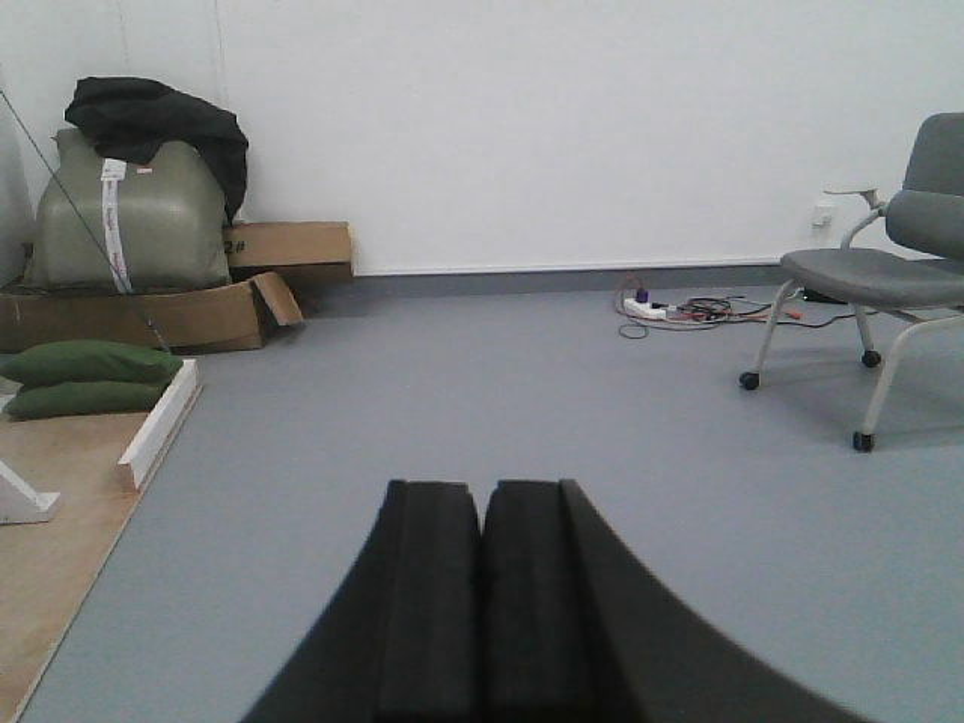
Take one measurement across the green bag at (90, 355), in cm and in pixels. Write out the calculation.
Physical size ≈ 11.4 cm
Opposite edges: (90, 340), (91, 379)
Size in the image = √((91 - 90)² + (379 - 340)²) = 39 px
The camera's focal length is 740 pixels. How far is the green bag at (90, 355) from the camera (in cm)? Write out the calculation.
Distance = focal length · physical size / size in the image = 740 · 11.4 / 39 = 216.3 cm
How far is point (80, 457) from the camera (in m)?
1.904
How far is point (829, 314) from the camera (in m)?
3.012
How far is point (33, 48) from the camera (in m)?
2.742
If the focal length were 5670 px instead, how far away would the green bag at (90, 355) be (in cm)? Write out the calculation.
Distance = focal length · physical size / size in the image = 5670 · 11.4 / 39 = 1657.4 cm
